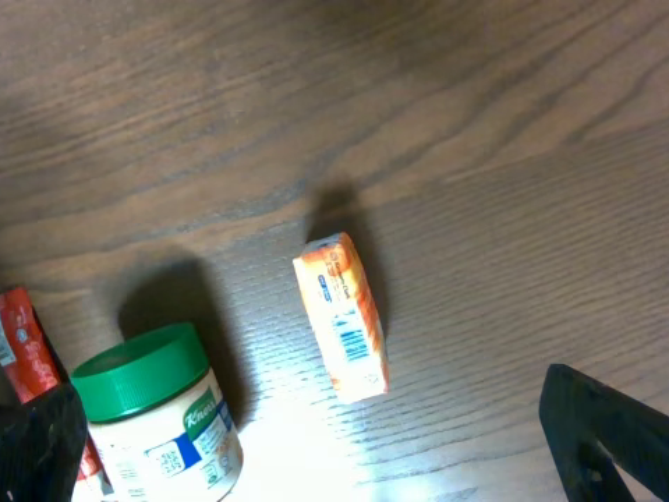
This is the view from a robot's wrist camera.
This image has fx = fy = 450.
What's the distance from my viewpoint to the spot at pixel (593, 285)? Around 10.3 inches.
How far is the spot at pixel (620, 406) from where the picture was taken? Around 3.0 inches.
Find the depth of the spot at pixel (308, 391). Around 10.6 inches.
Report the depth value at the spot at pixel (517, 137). Around 9.8 inches.
